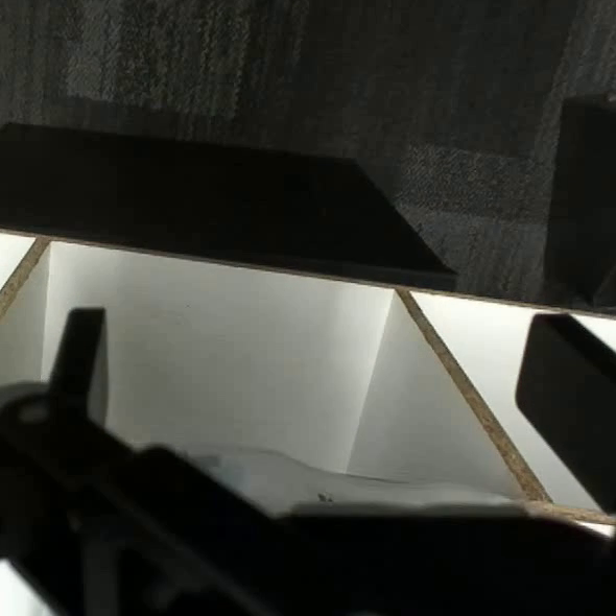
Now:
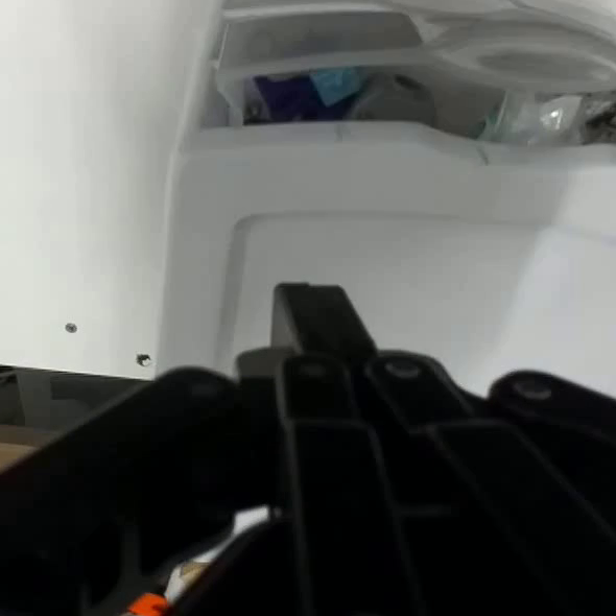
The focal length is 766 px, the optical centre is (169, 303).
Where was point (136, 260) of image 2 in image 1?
out of view
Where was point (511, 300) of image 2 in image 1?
out of view
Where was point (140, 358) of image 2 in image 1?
out of view
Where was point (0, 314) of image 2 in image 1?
out of view
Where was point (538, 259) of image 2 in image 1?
out of view
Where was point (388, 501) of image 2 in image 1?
on the gripper
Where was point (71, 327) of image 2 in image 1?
out of view
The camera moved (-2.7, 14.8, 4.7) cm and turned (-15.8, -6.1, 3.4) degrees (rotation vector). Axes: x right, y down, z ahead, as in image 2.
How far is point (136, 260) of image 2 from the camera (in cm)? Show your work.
In image 1: out of view, so can't triangulate
Depth by eye ~ 44.2 cm
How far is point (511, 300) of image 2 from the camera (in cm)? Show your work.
In image 1: out of view, so can't triangulate
Depth by eye ~ 23.0 cm
